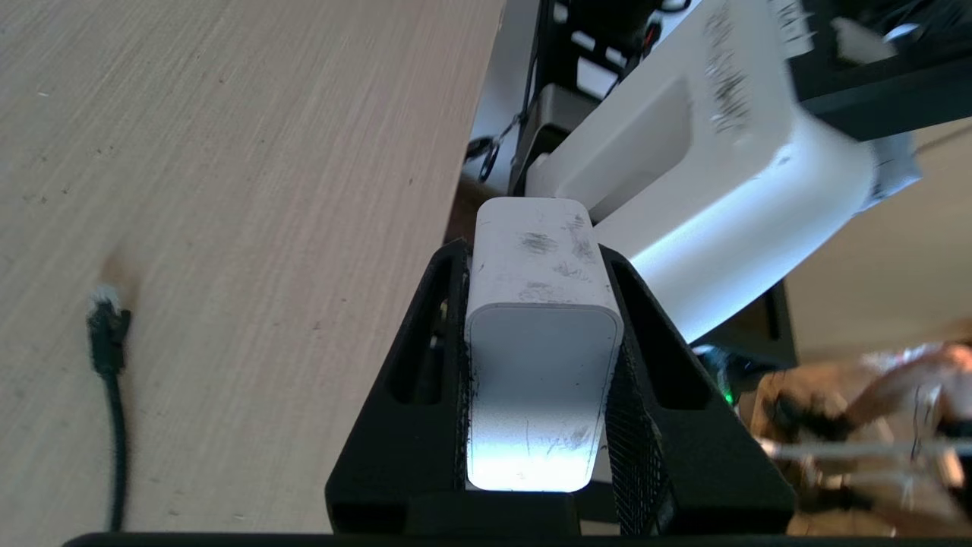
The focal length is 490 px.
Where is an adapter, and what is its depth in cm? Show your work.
Position in the image: (541, 357)
Opposite edges: (467, 343), (619, 347)
Size in the image = √((619 − 467)² + (347 − 343)²) = 152 px
Real size ≈ 3.0 cm
Distance from the camera = focal length × real size / size in the image = 490 × 3.0 / 152 = 9.7 cm
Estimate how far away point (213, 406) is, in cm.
26.5
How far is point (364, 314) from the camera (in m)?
0.33
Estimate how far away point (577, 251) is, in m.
0.11
